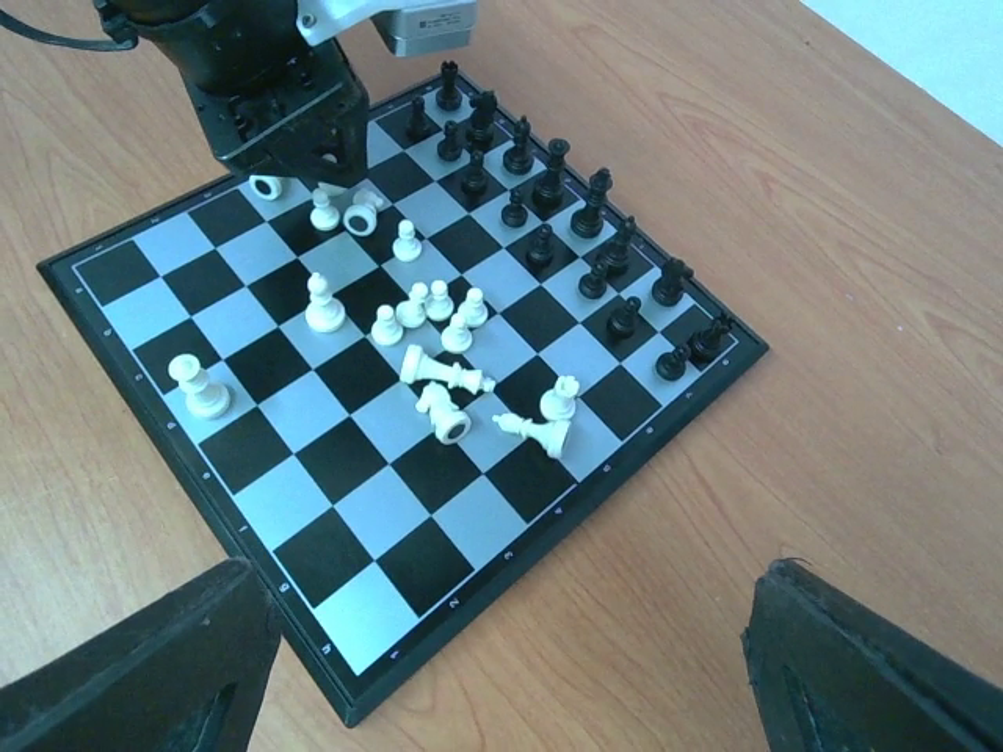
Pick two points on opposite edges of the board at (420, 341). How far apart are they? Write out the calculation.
Real size ≈ 28.2 cm
Edges: (192, 497), (617, 208)
Apparent size = √((617 − 192)² + (497 − 208)²) = 514 px
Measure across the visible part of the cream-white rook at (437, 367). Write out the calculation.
Real size ≈ 4.1 cm
Edges: (403, 362), (487, 376)
Apparent size = √((487 − 403)² + (376 − 362)²) = 85 px
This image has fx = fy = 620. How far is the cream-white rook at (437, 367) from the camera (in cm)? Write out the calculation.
Depth = focal length × real size / apparent size = 620 × 4.1 / 85 = 29.9 cm
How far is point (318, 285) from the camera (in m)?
0.291
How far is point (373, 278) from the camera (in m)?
0.335
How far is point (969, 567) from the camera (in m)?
0.315
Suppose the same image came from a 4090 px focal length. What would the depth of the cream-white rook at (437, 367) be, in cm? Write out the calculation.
Depth = focal length × real size / apparent size = 4090 × 4.1 / 85 = 197.3 cm
